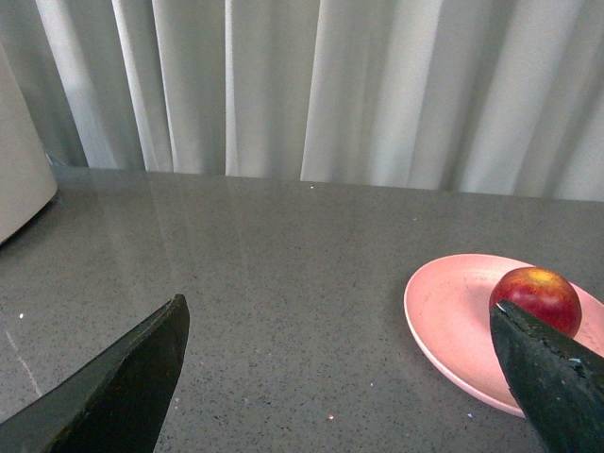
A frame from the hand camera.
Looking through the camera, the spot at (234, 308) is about 43.8 cm away.
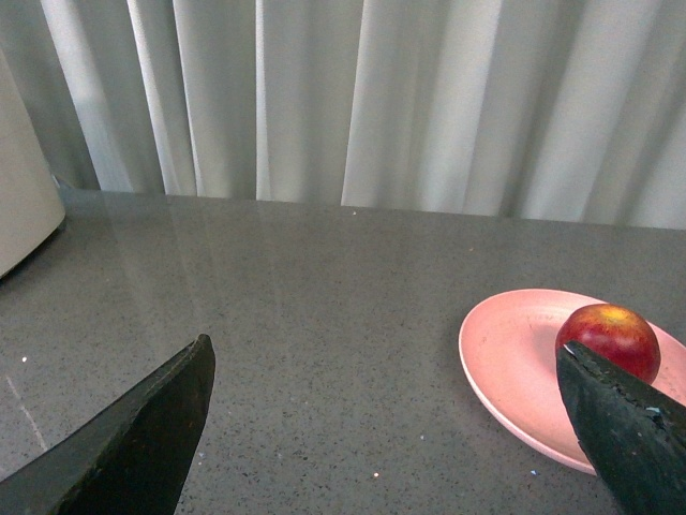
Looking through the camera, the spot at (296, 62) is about 61.8 cm away.
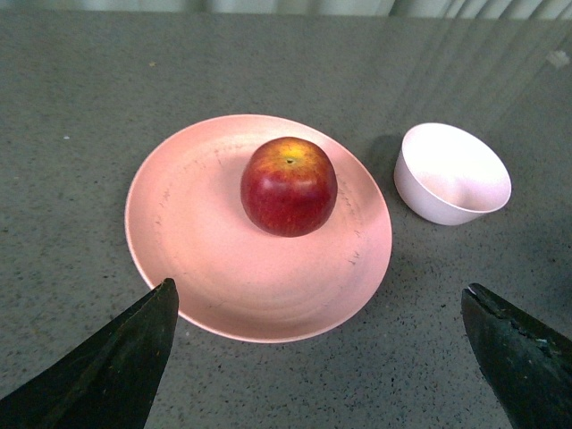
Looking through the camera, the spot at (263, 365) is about 25.5 cm away.
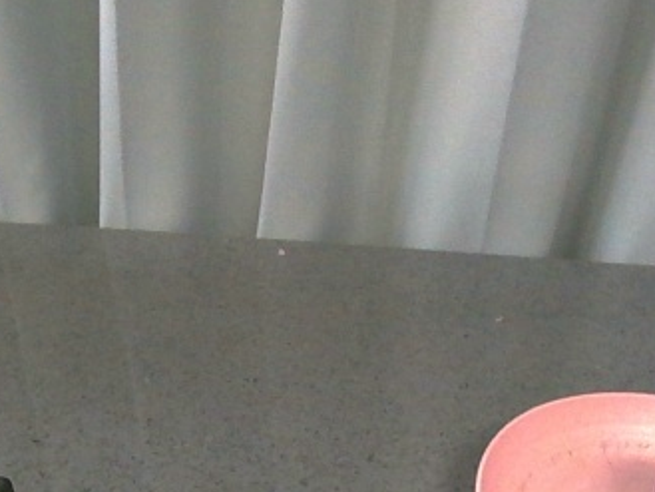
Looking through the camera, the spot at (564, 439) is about 47.7 cm away.
